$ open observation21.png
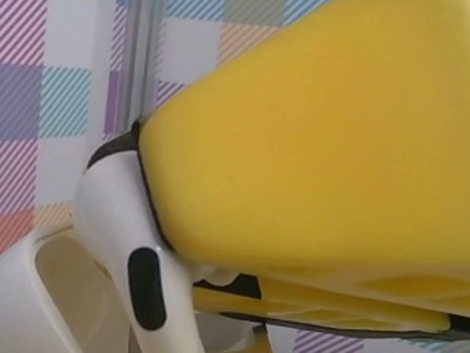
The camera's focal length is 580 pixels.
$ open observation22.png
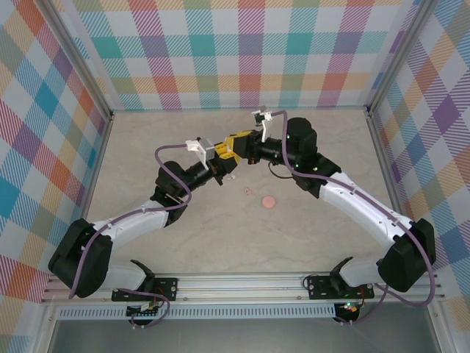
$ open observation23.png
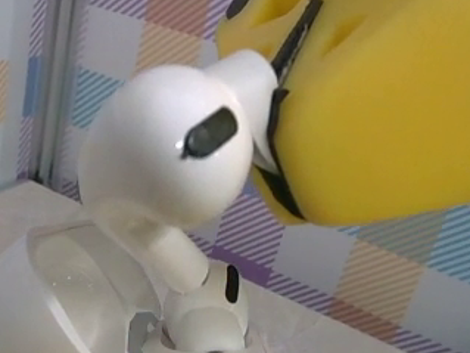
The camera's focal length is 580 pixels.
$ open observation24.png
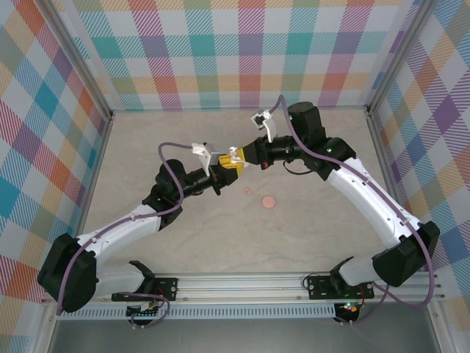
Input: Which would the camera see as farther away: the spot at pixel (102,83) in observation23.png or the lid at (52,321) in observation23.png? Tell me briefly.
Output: The spot at pixel (102,83) in observation23.png, by depth.
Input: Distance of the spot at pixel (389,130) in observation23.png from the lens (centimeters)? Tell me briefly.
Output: Close to 6 centimetres.
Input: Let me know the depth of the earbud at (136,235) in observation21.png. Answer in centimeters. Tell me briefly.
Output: I'd estimate 6 centimetres.
